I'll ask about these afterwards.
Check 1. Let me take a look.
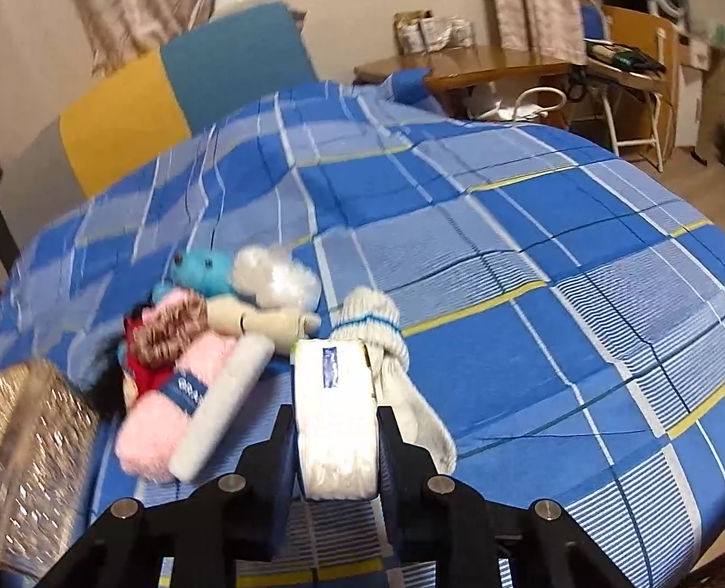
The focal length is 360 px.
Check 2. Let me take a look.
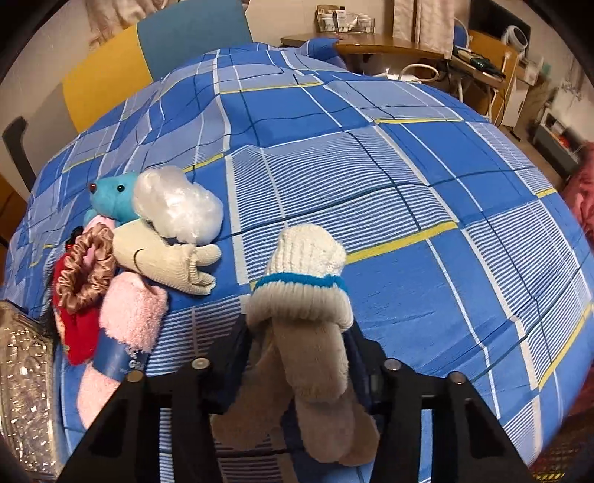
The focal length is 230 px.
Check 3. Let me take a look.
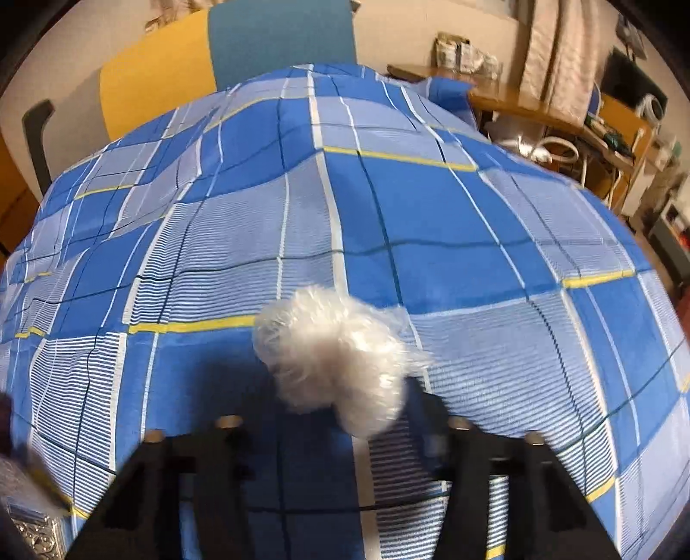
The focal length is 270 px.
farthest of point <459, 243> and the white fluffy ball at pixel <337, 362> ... Point <459, 243>.
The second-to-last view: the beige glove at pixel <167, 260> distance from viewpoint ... 11.8 cm.
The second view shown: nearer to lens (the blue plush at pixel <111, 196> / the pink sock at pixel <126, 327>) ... The pink sock.
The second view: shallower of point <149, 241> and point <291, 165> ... Point <149, 241>.
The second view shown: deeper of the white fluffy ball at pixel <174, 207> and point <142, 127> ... Point <142, 127>.
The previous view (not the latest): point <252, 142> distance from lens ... 22.8 cm.
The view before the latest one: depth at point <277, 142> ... 22.1 cm.
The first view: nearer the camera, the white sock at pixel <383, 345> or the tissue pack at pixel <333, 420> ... The tissue pack.
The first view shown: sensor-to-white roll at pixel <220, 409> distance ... 17.8 cm.
